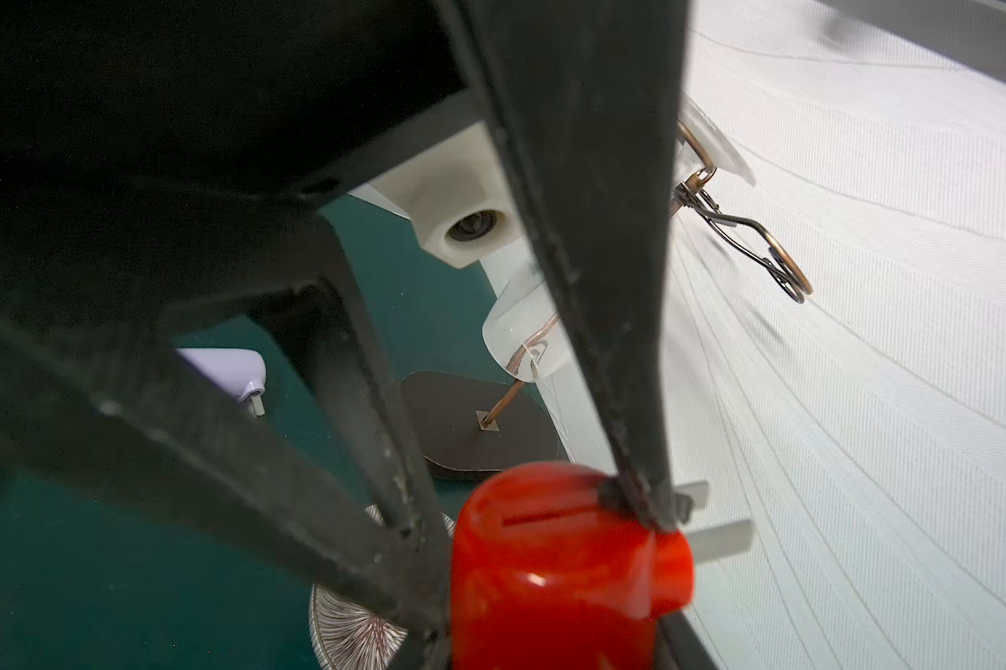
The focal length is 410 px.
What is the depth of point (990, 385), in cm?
30.4
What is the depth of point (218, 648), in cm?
23.4
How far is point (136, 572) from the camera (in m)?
0.23
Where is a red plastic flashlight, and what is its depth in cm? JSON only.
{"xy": [551, 618], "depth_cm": 6.3}
